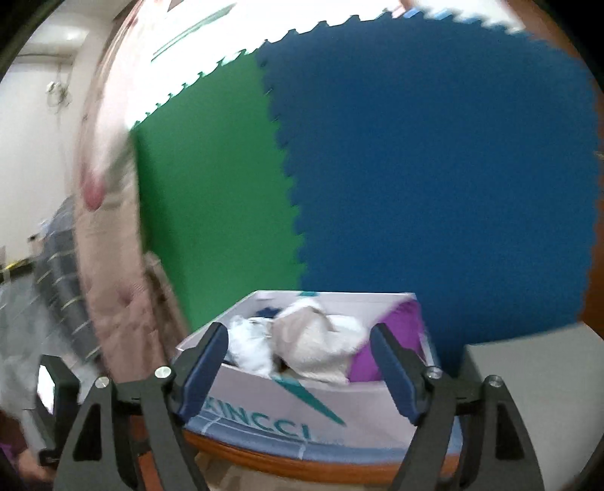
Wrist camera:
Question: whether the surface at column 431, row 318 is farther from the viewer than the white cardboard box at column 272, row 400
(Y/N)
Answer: Y

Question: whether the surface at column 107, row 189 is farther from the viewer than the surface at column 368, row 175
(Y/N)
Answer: Y

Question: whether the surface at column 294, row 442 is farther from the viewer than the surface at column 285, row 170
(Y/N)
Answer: N

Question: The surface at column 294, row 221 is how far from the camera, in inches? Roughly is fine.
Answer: roughly 23 inches

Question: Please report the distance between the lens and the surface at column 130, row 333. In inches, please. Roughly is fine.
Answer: roughly 24 inches

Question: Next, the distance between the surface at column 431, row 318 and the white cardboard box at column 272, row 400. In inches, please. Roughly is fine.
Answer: roughly 19 inches

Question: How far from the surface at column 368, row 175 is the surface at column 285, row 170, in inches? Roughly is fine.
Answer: roughly 8 inches

